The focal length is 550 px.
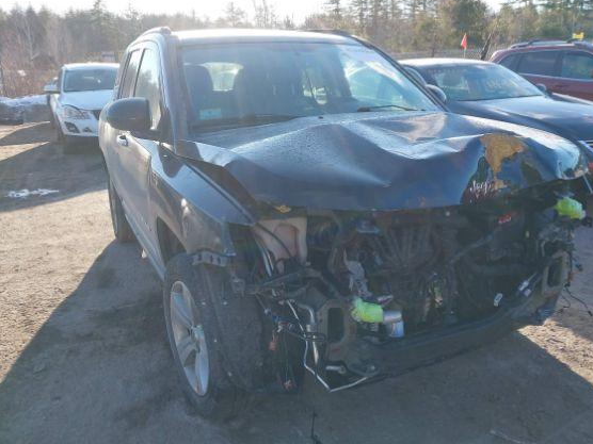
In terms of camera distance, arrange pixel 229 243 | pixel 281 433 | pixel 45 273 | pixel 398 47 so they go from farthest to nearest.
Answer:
pixel 398 47 > pixel 45 273 > pixel 281 433 > pixel 229 243

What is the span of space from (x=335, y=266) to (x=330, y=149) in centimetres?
53

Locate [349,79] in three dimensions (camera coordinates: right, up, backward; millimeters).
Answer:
(382, 1033, -3975)

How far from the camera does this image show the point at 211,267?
2.55 meters

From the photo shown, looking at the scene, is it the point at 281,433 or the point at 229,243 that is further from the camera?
the point at 281,433

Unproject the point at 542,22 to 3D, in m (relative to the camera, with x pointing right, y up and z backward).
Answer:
(14.38, 11.66, -31.98)

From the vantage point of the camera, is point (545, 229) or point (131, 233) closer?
point (545, 229)

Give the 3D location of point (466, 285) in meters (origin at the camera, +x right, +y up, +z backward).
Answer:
(0.85, -0.32, -2.73)

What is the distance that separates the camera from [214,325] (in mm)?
2471

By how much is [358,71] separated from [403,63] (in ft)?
16.1

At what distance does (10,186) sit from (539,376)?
847 cm

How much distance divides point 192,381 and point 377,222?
1.34 meters

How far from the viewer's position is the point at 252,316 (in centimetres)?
246

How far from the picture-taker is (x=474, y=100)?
24.2ft

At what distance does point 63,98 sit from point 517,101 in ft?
29.4

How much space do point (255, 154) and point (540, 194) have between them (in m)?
1.53

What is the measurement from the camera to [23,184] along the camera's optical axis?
357 inches

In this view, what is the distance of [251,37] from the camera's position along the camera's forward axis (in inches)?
150

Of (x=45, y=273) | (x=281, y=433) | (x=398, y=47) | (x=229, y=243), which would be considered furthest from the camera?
(x=398, y=47)

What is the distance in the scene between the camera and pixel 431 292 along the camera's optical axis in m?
2.53

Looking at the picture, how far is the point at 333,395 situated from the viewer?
3.12m

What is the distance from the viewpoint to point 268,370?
2.48 meters

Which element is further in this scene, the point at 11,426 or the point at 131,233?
the point at 131,233
